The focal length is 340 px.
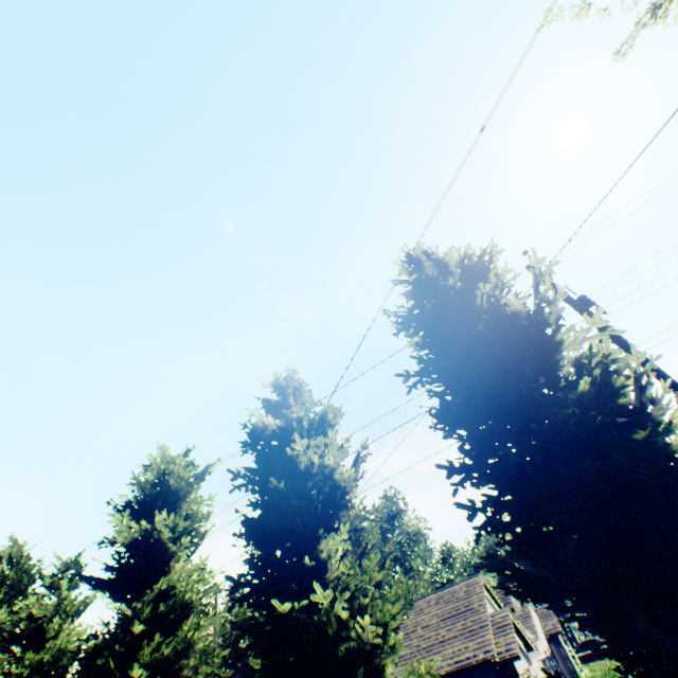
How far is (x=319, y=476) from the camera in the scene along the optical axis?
7570 mm

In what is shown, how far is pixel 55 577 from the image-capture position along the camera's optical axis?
40.3 ft

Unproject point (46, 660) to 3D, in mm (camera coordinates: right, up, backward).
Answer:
(-9039, -9922, -10461)

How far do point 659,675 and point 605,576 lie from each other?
1.24 meters

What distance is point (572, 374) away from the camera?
6328 mm

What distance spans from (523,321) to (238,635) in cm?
751

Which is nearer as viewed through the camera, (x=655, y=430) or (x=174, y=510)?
(x=655, y=430)

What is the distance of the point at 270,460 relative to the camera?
8.62 metres

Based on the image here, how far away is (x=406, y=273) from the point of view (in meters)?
9.87

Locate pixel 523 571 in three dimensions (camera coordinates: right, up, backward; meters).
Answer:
(3.05, -3.83, -5.59)

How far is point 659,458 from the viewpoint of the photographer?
4449 mm

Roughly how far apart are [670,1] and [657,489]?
18676 mm

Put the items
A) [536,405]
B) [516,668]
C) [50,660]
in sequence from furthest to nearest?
[516,668]
[50,660]
[536,405]

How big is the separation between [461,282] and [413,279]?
2292mm

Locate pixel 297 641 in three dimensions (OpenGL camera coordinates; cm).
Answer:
(-71, -515, -577)

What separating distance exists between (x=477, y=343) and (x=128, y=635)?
10822mm

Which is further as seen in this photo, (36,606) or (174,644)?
(36,606)

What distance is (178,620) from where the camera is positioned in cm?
872

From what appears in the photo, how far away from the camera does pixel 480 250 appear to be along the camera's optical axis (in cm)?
836

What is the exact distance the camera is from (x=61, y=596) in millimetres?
12164

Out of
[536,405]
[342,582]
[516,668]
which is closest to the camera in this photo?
[536,405]

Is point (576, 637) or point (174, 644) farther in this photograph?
point (576, 637)

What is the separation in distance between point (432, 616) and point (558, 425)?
2777cm
